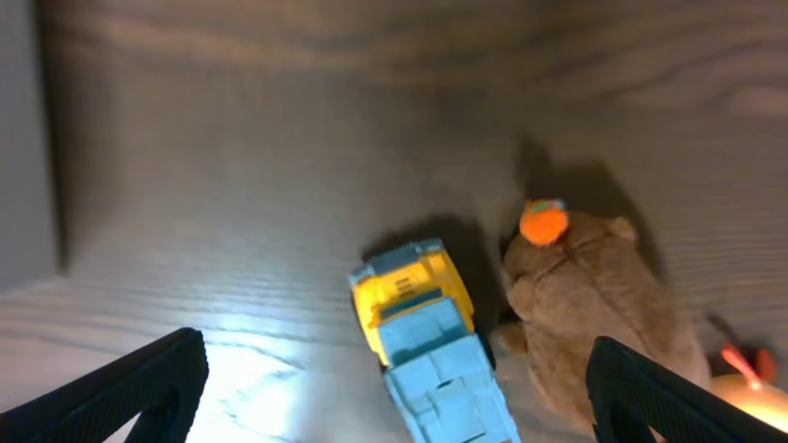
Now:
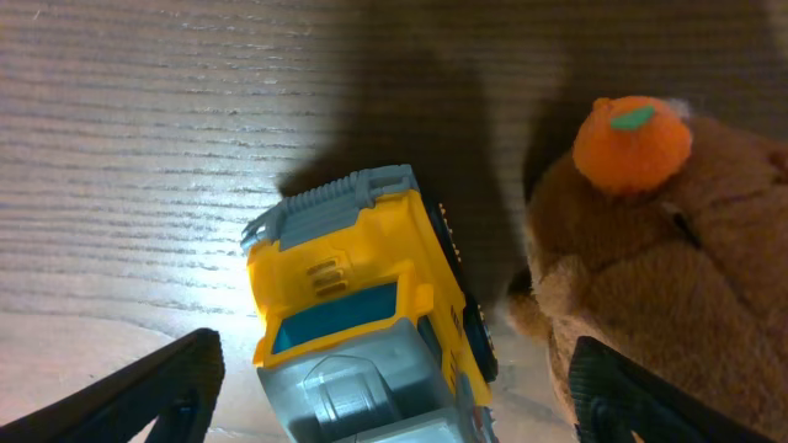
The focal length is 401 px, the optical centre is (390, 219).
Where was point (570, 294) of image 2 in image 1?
[526, 296]
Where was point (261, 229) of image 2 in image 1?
[363, 271]
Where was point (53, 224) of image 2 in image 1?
[229, 277]
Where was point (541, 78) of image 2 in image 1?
[503, 198]
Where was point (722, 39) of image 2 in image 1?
[589, 180]
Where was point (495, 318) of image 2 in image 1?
[493, 343]
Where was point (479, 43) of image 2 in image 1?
[471, 181]
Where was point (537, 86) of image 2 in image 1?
[502, 202]
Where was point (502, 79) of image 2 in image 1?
[484, 198]
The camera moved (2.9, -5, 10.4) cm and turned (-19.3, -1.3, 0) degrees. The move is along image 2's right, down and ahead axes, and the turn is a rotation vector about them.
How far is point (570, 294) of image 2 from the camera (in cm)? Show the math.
In image 1: (526, 296)
Lens distortion: small
Corrected for the turn = (526, 296) rotated by (19.3, 1.3, 0) degrees = (535, 160)
Shift in y = 160 - 294 = -134 px
Pixels from centre = 160 - 219 = -59 px
Depth = (focal length * move down - pixels from centre * move ahead) / shift = (401 * (-5) - (-59) * 10.4) / (-134) = (-2005 - (-613.6)) / (-134) = -1391.4 / (-134) = 10.4 cm
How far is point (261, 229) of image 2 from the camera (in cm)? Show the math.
In image 1: (363, 271)
Lens distortion: small
Corrected for the turn = (363, 271) rotated by (19.3, 1.3, 0) degrees = (372, 134)
Shift in x = 372 - 261 = 111 px
Pixels from centre = 372 - 390 = -18 px
Depth = (focal length * move right - pixels from centre * move ahead) / shift = (401 * 2.9 - (-18) * 10.4) / 111 = (1162.9 - (-187.2)) / 111 = 1350.1 / 111 = 12.2 cm
